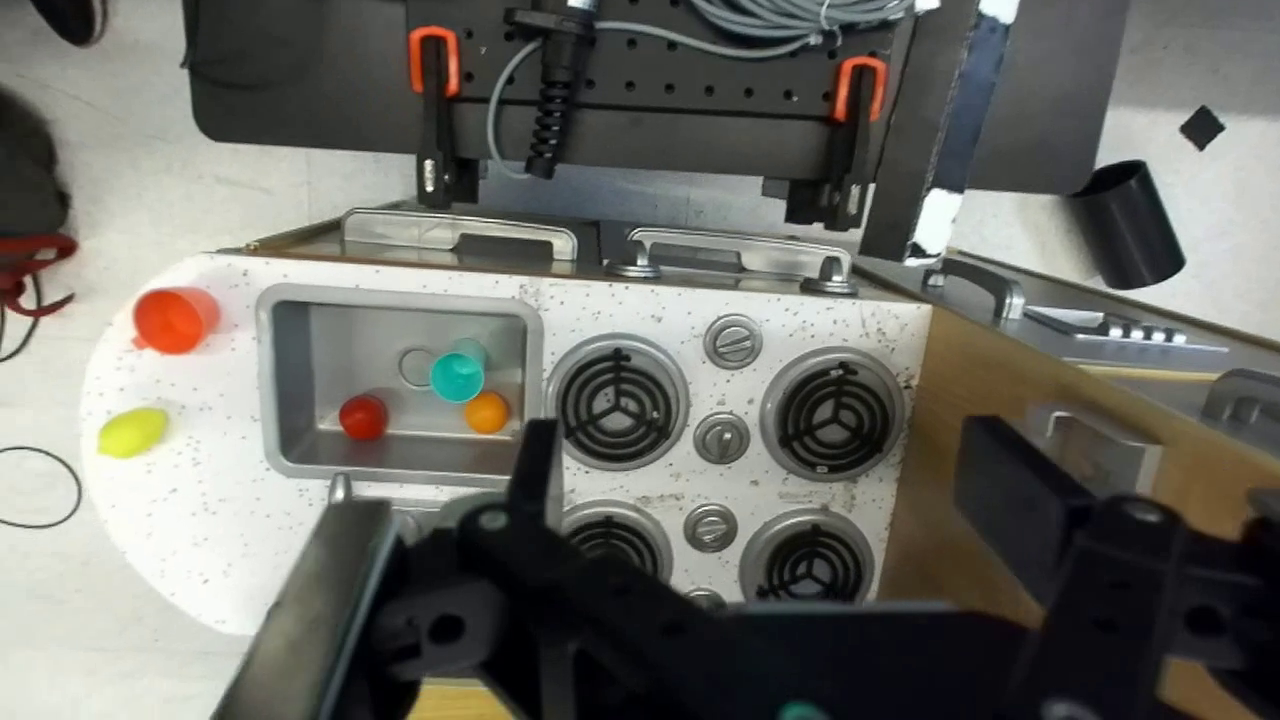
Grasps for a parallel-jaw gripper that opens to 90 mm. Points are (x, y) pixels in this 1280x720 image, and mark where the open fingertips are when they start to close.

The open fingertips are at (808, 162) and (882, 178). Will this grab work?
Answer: Yes

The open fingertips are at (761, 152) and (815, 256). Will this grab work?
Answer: No

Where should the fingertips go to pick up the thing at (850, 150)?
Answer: [[822, 140], [876, 150]]

